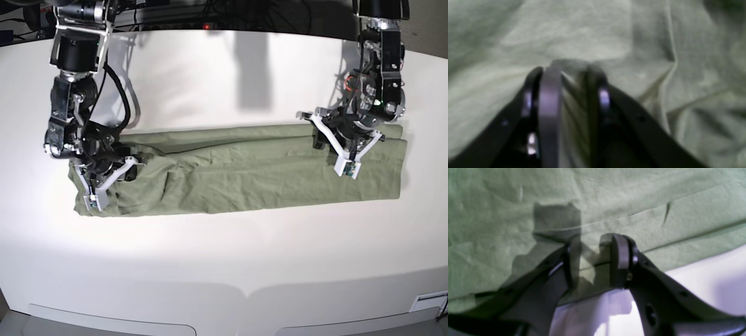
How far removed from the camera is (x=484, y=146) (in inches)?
2.60

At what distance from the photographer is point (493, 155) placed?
63 millimetres

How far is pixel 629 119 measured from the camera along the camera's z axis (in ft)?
0.260

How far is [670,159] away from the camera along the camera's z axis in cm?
6.5

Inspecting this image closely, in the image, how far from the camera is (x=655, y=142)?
71mm
